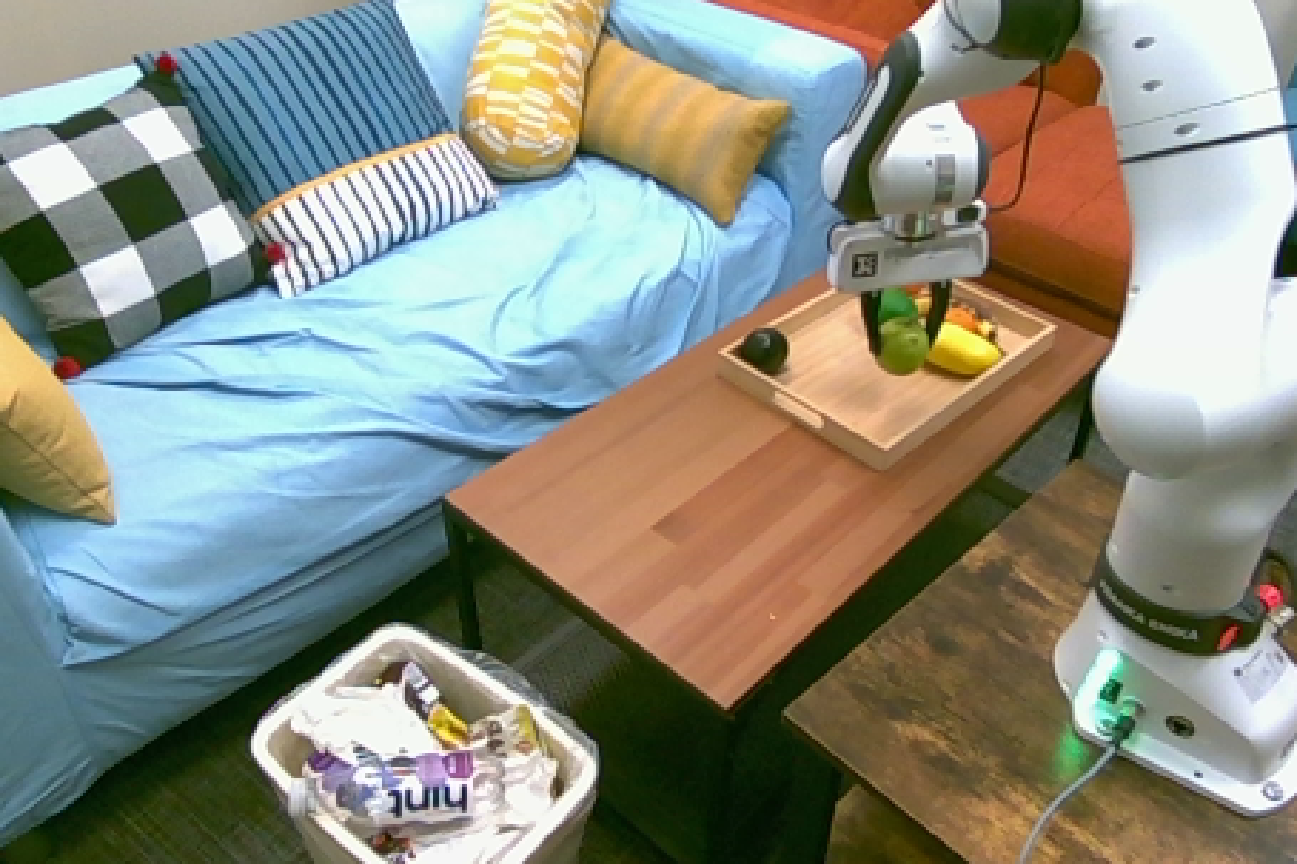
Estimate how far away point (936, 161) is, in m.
1.205
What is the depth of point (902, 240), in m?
1.359
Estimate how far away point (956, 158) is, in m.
1.206
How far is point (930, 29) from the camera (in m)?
1.056
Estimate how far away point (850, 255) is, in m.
1.361
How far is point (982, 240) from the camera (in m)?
1.384
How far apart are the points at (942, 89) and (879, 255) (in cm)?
33.4
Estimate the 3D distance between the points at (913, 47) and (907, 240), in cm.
33.6
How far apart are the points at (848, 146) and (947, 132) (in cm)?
11.3
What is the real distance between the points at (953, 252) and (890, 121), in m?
0.323
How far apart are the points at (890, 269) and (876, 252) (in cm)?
3.0
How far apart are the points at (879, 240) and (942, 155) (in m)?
0.173
